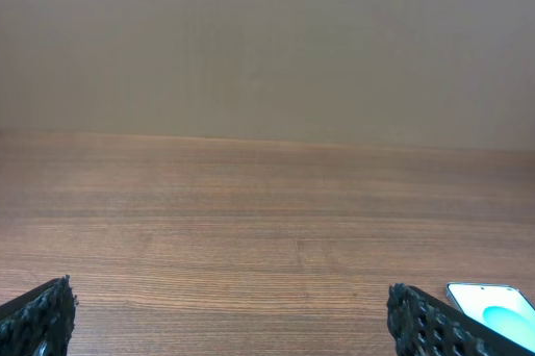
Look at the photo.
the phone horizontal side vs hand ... right
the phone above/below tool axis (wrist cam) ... 0.166 metres down
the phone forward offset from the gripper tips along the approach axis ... 0.156 metres
